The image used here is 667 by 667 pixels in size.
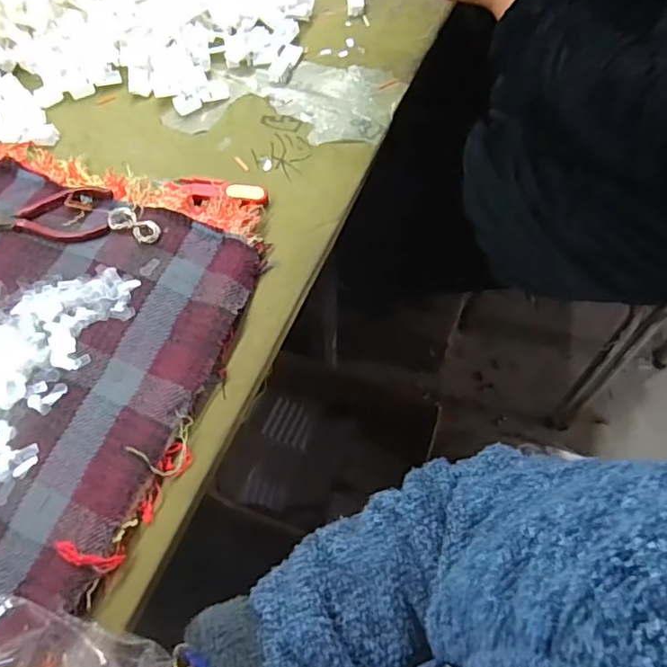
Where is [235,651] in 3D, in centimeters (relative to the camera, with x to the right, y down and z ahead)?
(-4.6, 14.7, 27.6)

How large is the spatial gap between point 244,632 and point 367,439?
0.872 metres

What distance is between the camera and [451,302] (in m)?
1.162

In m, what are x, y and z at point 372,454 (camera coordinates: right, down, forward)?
(0.071, 0.230, 1.139)

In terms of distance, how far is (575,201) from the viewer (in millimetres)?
668

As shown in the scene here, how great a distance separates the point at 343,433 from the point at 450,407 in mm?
241

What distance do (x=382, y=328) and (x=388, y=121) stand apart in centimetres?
65.3

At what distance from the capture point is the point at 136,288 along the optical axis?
43.5cm

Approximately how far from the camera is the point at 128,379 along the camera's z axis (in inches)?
16.03

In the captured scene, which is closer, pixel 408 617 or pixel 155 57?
pixel 408 617

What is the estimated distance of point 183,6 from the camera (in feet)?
1.992

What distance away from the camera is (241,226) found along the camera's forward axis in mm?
471

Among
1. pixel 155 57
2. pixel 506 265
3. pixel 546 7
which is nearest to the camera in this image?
pixel 546 7

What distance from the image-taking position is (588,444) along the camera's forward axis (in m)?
1.207

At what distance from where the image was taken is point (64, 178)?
0.494 metres

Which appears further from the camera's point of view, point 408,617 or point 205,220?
point 205,220

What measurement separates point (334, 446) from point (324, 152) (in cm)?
71.1

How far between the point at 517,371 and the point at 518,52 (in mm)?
849

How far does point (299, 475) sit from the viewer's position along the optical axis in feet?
3.586

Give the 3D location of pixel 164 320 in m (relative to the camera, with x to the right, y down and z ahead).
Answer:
(-0.128, -0.010, 0.426)

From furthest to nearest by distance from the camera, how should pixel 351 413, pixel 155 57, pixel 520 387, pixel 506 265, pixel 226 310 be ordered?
pixel 520 387 → pixel 351 413 → pixel 506 265 → pixel 155 57 → pixel 226 310

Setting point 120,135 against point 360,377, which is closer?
point 120,135

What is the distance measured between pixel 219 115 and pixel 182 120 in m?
0.038
